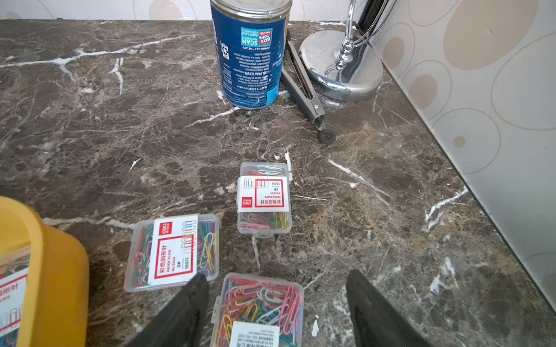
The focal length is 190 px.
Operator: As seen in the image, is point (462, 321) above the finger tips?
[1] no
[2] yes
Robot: 1
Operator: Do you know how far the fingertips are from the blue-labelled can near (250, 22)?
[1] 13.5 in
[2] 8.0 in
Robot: 2
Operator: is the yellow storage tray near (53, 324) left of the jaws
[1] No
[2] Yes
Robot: 2
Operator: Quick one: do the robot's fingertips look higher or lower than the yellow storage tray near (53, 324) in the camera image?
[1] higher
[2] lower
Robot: 1
